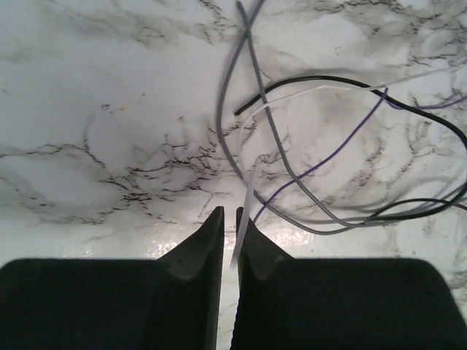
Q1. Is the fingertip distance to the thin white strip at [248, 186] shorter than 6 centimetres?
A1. yes

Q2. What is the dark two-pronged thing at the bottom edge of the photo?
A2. It looks like the gripper that the camera is mounted on.

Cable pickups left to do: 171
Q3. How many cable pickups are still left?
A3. There are 171 cable pickups left to do.

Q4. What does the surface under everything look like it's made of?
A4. Marble, or a marble-look material

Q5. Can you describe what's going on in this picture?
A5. Several thin cables or cords in black, grey, white and purple lie loosely tangled on a white surface with dark veining. The dark fingers of a gripper reach in from the bottom of the view, close to the cords.

